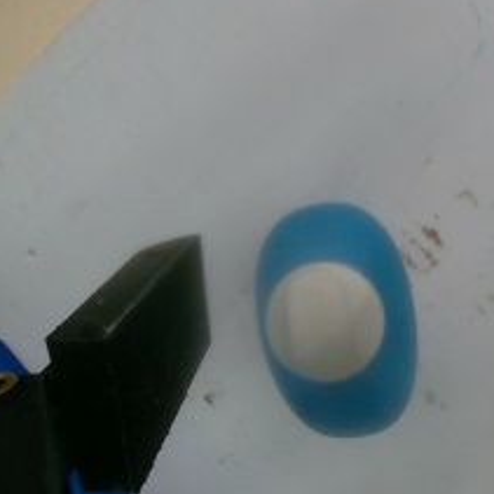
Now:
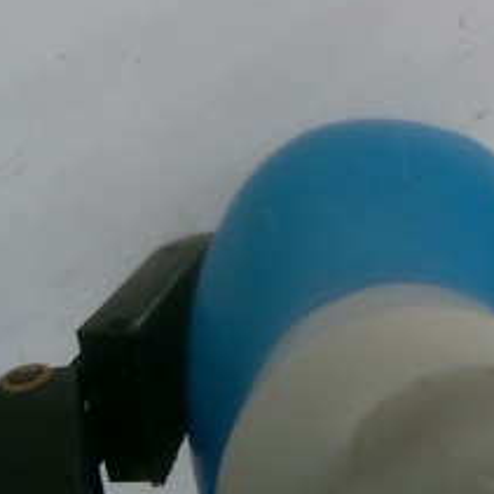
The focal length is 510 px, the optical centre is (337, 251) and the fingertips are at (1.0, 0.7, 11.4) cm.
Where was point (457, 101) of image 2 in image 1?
[410, 156]
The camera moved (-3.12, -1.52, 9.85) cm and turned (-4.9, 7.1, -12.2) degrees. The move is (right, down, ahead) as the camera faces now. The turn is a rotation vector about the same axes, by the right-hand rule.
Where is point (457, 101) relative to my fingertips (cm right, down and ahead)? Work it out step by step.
Match in image 1: (410, 156)
Lens distortion: small
Corrected for the turn = (410, 156) rotated by (4.9, -7.1, 12.2) degrees = (371, 123)
Shift in x = 371 - 457 = -86 px
Pixels from centre = 371 - 337 = 34 px
Depth = (focal length * move right - pixels from centre * move ahead) / shift = (510 * (-3.12) - 34 * 9.85) / (-86) = (-1591.2 - 334.9) / (-86) = -1926.1 / (-86) = 22.4 cm
Right of the camera = (x - centre x) * depth / focal length = (457 - 337) * 22.4 / 510 = 5.3 cm
Down from the camera = (y - centre y) * depth / focal length = (101 - 251) * 22.4 / 510 = -6.6 cm
Offset = (right, down, depth) - fingertips = (5.3, -6.6, 22.4) - (1.0, 0.7, 11.4) = (4.3, -7.3, 11.0) cm
Between the fingers? no
